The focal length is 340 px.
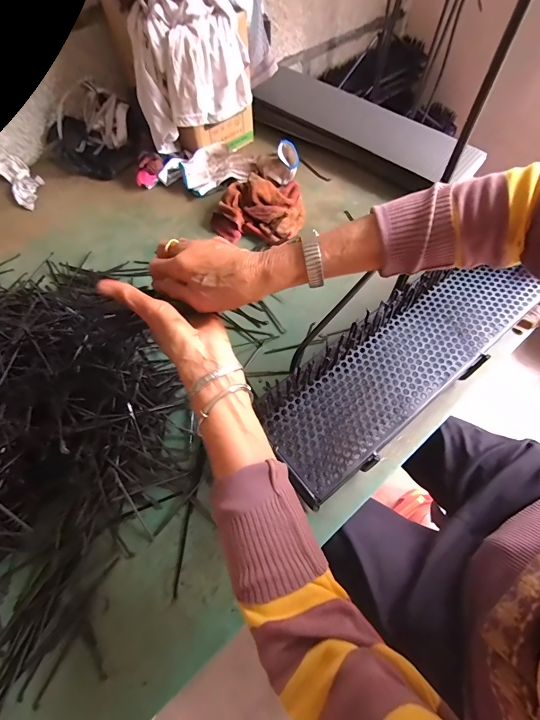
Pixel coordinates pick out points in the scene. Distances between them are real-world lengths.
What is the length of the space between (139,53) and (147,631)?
933 mm

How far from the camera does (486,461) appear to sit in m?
0.520

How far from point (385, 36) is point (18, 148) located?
46.06 inches

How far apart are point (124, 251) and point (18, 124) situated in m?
0.444

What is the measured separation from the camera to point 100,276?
25.53 inches

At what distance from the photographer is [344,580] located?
0.464m

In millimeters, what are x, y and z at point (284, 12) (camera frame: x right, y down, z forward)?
(45, -1054, 1028)

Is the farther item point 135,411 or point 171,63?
point 171,63

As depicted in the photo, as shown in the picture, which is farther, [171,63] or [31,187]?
[31,187]

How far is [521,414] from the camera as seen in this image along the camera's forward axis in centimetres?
115.7

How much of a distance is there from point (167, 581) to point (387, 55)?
1.626 metres

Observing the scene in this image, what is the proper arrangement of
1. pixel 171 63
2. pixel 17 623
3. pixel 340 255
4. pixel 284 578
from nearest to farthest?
1. pixel 284 578
2. pixel 340 255
3. pixel 17 623
4. pixel 171 63

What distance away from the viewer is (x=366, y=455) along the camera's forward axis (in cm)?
40.0

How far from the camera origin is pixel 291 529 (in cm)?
25.8

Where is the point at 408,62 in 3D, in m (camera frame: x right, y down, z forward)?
(0.504, -1.086, 1.237)

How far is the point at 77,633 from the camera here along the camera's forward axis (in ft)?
1.265

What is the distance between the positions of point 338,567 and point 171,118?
2.852ft

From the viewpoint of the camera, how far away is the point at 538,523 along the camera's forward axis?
1.327 ft

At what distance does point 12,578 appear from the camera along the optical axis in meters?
0.409

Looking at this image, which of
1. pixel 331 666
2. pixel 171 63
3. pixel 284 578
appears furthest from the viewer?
pixel 171 63

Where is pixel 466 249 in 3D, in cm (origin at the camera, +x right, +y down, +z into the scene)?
(17.1, -9.6, 29.4)

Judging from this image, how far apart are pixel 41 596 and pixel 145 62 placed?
872 millimetres

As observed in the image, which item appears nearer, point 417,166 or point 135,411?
point 135,411
